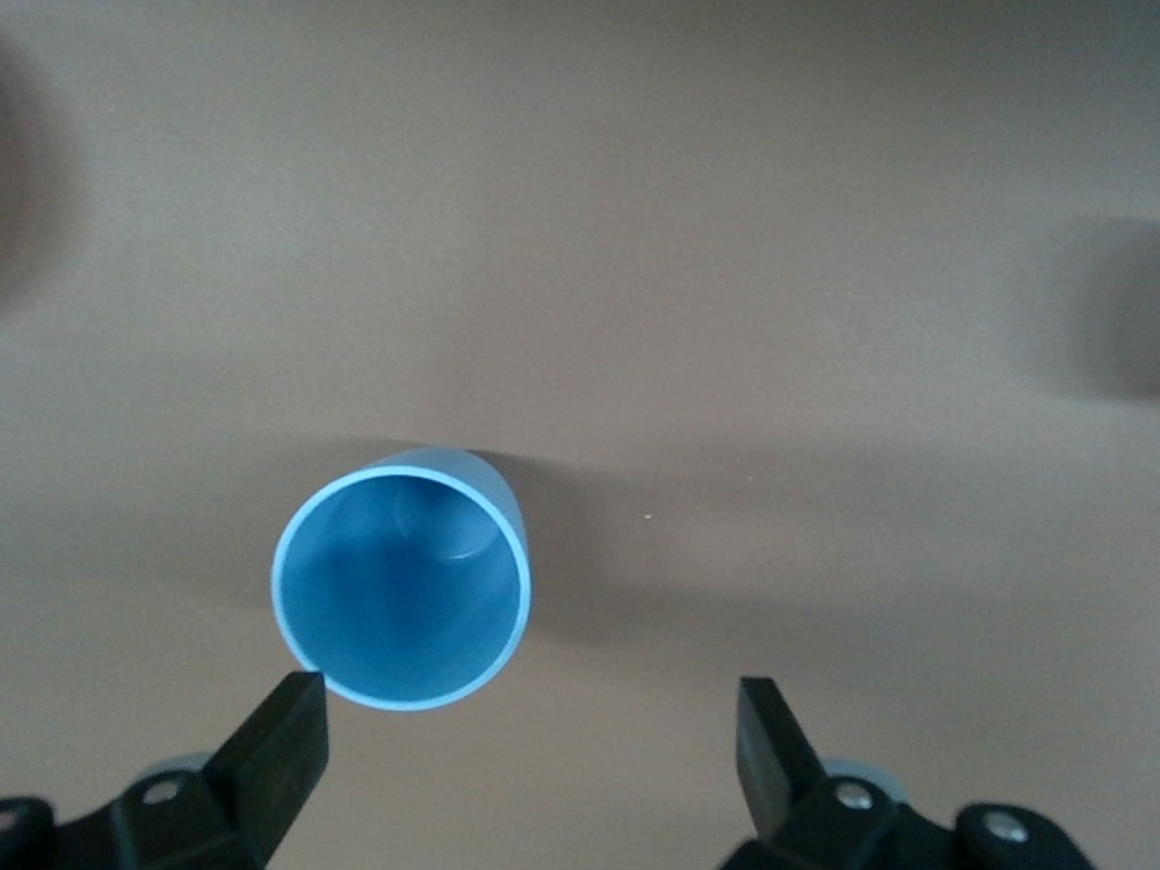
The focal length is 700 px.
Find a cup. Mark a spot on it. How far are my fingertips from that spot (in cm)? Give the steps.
Where the fingertips would meet: at (538, 693), depth ≈ 16.4 cm
Cup: at (401, 579), depth ≈ 29.3 cm
Forward = object depth − fingertip depth = 29.3 − 16.4 = 12.9 cm
Right of the fingertips ≈ -6.6 cm
Down from the fingertips ≈ -0.1 cm
Distance = √(forward² + right² + down²) = √(12.9² + (-6.6)² + (-0.1)²) = 14.5 cm
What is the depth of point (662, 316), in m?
0.309
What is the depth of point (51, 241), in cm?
30.0
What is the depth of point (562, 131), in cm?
29.7
